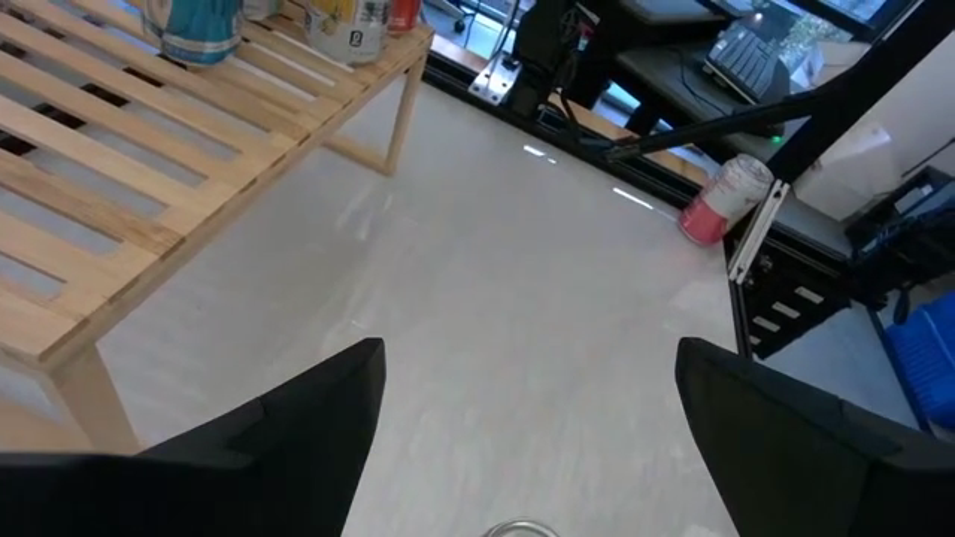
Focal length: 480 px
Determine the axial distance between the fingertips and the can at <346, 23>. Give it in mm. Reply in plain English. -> The approach depth from the fingertips to the can at <346, 23> is about 267 mm.
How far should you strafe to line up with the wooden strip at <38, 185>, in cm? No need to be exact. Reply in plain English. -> Taken left-right from the claw, the wooden strip at <38, 185> is located 20 cm left.
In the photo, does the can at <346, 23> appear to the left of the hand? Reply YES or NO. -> YES.
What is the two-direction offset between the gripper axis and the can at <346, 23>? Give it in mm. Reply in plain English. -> The alignment correction needed for the can at <346, 23> in the gripper's own frame is 103 mm left and 104 mm up.
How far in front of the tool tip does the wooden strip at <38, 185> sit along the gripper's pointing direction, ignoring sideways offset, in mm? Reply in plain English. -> The remaining forward travel before the fingers are even with the wooden strip at <38, 185> is 106 mm.
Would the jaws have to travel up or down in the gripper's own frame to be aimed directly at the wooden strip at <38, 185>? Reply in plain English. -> In the gripper's own frame, pointing straight at the wooden strip at <38, 185> requires the gripper to move up.
